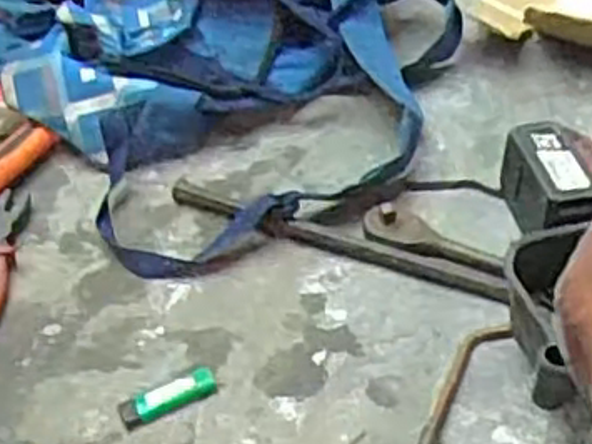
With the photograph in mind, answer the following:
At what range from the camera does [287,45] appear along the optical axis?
42.00 inches

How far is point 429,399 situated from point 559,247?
0.526 ft

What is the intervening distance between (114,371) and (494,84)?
49.9 cm

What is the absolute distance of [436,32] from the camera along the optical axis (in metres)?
1.122

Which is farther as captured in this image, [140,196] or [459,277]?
[140,196]

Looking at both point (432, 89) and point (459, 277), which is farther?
point (432, 89)

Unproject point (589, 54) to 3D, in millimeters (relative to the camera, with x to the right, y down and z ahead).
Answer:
(312, -178, 1115)

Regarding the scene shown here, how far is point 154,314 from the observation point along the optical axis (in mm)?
910

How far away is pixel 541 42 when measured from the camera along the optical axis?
3.691 ft

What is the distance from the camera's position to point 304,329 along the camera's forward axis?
0.892 metres

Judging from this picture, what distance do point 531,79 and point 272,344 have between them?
16.84 inches

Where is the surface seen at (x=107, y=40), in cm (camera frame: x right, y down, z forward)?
(-18.9, -18.2, 105.2)

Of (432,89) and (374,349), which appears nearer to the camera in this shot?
(374,349)

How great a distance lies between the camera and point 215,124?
3.438 feet

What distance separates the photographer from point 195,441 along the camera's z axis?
81.7 centimetres

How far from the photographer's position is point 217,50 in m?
1.053

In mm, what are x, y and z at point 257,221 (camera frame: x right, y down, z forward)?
(-35, -1, 959)

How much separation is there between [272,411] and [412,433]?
0.363ft

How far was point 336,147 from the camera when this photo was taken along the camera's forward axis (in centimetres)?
103.0

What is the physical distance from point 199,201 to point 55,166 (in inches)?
5.92

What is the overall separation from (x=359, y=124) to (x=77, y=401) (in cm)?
40.2
